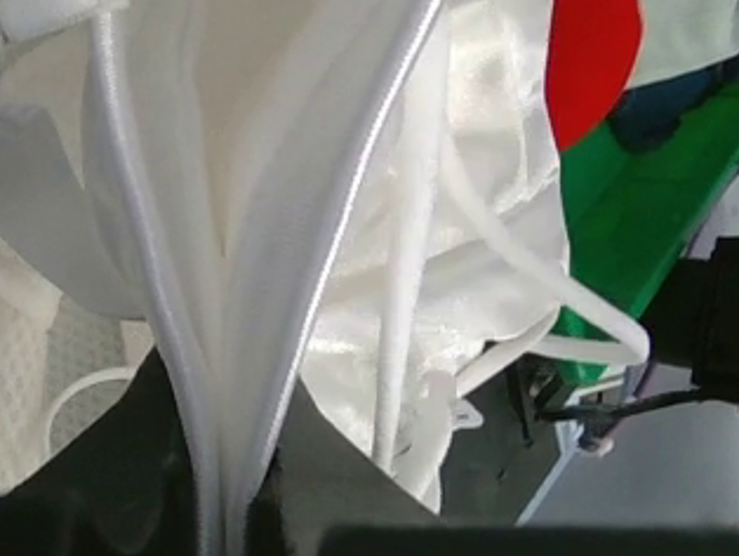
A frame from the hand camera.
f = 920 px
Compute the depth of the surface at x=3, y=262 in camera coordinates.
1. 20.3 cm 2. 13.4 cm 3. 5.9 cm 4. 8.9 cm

1

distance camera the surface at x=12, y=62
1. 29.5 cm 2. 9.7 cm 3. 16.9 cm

2

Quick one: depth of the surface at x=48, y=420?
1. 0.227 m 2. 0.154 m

1

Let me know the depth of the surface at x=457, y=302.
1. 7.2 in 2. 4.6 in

1

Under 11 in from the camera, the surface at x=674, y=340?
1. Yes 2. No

2

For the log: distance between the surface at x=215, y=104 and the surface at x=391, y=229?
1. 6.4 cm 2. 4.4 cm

1

